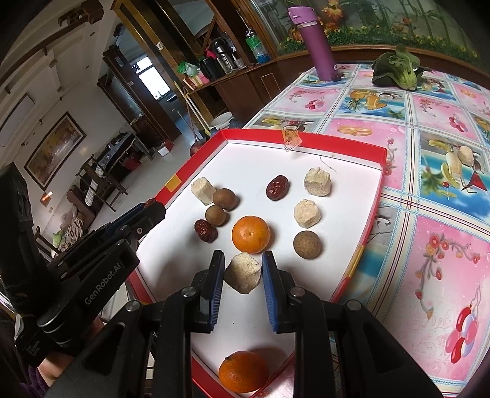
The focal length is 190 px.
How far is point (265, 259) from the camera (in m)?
0.109
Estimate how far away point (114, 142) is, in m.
2.994
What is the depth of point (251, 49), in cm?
103.3
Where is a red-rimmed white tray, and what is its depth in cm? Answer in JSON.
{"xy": [240, 160], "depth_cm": 26.7}
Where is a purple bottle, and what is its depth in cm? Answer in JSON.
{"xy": [329, 66], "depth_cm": 33.5}
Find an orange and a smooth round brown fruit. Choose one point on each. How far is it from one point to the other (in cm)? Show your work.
Orange: at (250, 234), depth ≈ 15.0 cm
Smooth round brown fruit: at (307, 243), depth ≈ 13.3 cm
Offset across the image ≈ 4.2 cm
Depth offset = 15.0 - 13.3 = 1.7 cm
Straight-line distance = √(offset across the image² + depth offset²) = √(4.2² + 1.7²) = 4.5 cm
